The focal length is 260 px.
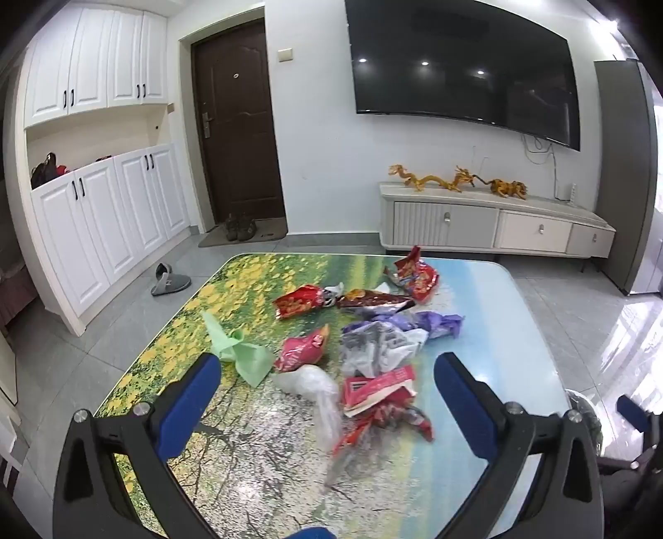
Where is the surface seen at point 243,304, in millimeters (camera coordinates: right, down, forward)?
(-137, 41, 396)

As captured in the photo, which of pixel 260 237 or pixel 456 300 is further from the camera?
pixel 260 237

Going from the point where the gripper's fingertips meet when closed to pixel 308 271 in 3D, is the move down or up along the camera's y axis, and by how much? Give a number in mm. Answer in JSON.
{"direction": "up", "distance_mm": 49}

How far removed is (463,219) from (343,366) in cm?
117.5

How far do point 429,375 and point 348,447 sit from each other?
123 mm

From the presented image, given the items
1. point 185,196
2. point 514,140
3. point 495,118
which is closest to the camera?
point 495,118

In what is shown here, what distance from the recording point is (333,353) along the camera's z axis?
0.297 metres

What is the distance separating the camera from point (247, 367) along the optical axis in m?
0.264

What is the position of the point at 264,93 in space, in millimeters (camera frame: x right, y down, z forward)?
(-540, -1568, 1685)

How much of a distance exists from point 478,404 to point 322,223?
1593 millimetres

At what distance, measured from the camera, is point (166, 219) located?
184.1cm

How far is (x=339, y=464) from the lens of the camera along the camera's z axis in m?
0.179

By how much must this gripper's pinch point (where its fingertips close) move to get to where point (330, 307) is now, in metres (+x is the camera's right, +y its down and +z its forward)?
(0.004, 0.006, 0.243)

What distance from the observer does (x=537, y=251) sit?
3.738 ft

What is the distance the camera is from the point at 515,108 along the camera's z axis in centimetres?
91.5

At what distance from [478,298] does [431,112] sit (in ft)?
3.969

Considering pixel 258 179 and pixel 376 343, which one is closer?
pixel 376 343

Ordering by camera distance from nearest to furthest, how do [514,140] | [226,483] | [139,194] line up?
[226,483] < [514,140] < [139,194]

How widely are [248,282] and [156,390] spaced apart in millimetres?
257

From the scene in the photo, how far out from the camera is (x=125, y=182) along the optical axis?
4.330ft

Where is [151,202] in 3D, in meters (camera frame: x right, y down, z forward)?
(-1.428, -0.619, 1.635)

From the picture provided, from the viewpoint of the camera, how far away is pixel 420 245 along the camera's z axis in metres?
1.248

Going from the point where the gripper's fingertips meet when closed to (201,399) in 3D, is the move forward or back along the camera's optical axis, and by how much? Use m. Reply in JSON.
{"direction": "back", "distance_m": 0.048}

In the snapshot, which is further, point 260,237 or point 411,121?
point 260,237

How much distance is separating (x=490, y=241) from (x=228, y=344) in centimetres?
138.0

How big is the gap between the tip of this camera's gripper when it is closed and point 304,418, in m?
0.141

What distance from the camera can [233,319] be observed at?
367mm
